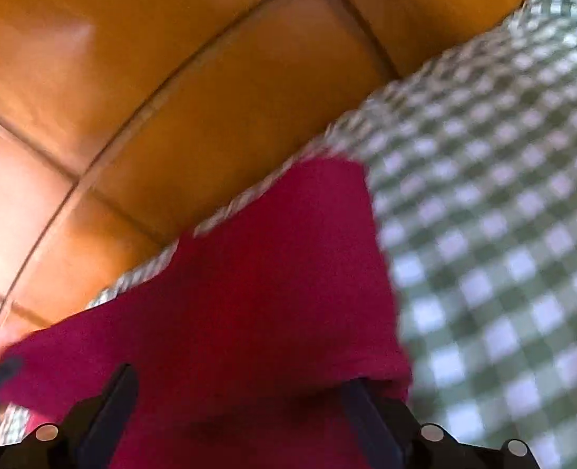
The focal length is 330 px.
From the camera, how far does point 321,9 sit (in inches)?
11.83

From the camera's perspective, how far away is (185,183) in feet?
1.355

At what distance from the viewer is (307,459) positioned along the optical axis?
130 millimetres

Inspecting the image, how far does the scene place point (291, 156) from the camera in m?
0.409

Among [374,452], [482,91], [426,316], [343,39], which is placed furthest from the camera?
[343,39]

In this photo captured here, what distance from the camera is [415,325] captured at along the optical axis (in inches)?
6.19

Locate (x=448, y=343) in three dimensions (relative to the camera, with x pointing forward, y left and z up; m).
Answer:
(0.140, -0.080, -0.049)

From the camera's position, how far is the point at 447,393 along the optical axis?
125mm

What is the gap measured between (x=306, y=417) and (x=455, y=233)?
130 millimetres

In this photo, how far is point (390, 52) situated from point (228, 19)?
0.617ft

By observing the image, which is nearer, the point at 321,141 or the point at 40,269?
the point at 321,141

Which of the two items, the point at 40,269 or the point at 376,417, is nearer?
the point at 376,417

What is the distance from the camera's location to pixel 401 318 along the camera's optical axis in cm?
16.4

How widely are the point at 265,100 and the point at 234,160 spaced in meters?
0.088

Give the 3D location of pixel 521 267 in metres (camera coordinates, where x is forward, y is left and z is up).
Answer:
(0.139, -0.123, -0.011)

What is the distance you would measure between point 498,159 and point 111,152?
1.325 feet

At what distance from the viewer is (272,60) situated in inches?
13.11

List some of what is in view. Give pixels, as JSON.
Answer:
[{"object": "checked cloth", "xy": [530, 249]}]
